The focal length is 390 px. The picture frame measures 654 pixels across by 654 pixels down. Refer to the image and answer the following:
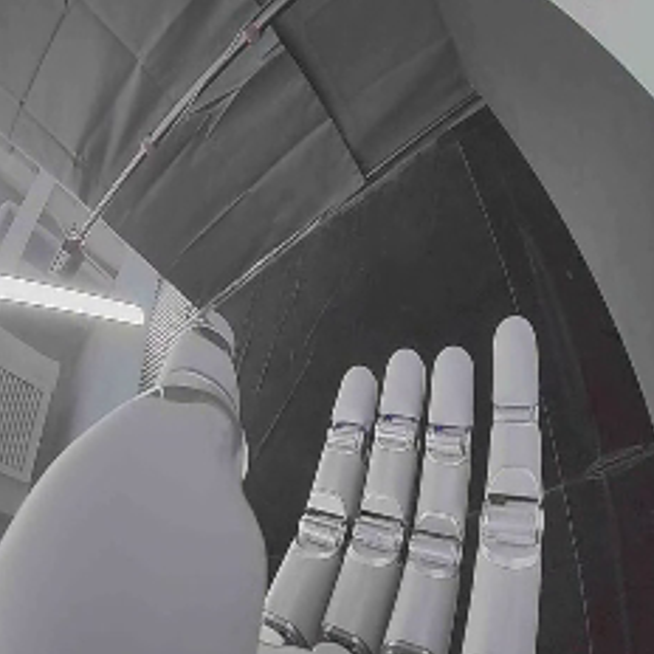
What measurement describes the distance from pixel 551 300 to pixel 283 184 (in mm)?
872

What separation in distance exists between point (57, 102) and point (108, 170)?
0.250 m

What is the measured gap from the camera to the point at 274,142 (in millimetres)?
1183

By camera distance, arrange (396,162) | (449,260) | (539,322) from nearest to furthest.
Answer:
(539,322)
(449,260)
(396,162)

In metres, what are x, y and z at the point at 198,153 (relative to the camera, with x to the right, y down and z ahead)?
(-0.386, -0.456, 1.136)

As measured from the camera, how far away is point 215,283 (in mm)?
1475

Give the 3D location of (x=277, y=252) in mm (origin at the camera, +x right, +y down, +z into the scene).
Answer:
(-181, -227, 1425)

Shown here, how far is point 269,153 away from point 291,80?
20.7 cm

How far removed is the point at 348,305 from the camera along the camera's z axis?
112.9 cm

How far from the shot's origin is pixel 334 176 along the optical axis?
1.311 m

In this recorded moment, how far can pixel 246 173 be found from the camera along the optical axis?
122.3cm

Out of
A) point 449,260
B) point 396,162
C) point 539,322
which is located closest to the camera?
point 539,322

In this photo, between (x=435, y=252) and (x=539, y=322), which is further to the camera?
(x=435, y=252)

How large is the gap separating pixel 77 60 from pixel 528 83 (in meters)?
1.062

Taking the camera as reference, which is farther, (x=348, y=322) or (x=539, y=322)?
(x=348, y=322)

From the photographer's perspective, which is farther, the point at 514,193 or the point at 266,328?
the point at 266,328

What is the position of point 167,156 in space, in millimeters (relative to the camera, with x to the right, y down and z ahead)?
(-484, -456, 1114)

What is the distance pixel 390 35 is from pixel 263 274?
79.4 cm

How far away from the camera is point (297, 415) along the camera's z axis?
1.101 meters

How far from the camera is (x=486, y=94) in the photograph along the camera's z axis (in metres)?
0.673

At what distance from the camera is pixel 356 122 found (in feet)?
4.155

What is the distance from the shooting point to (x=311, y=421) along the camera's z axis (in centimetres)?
106.4

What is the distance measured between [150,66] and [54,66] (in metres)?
0.280
